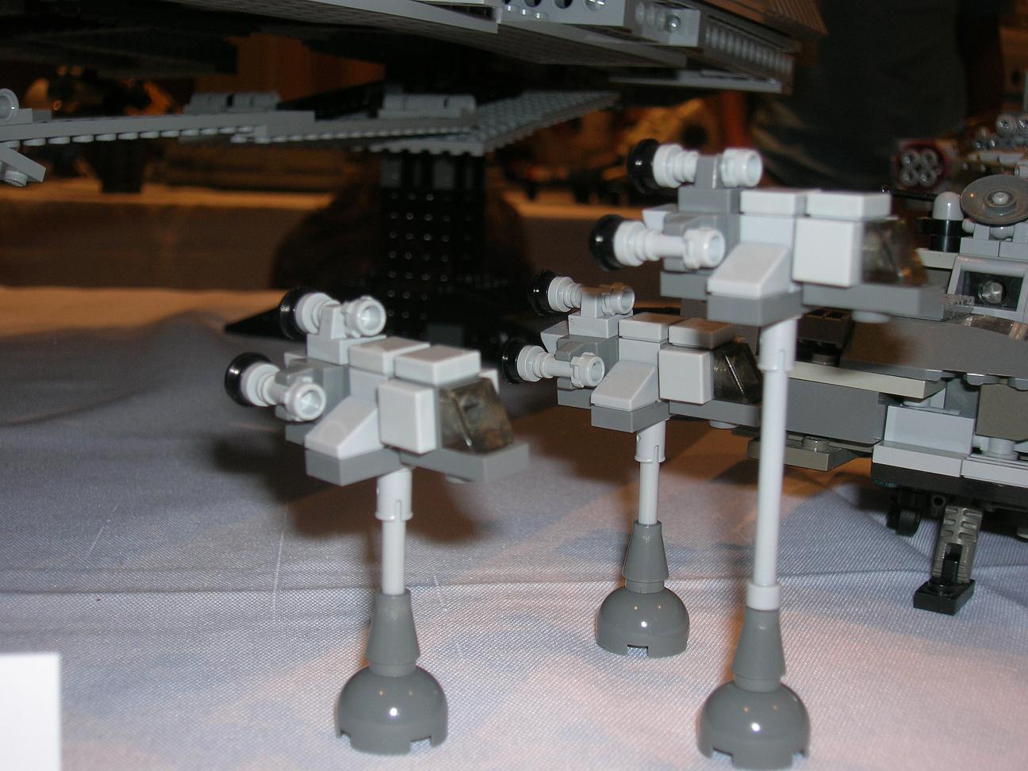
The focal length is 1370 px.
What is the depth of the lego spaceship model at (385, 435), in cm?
19.1
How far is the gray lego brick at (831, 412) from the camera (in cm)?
25.4
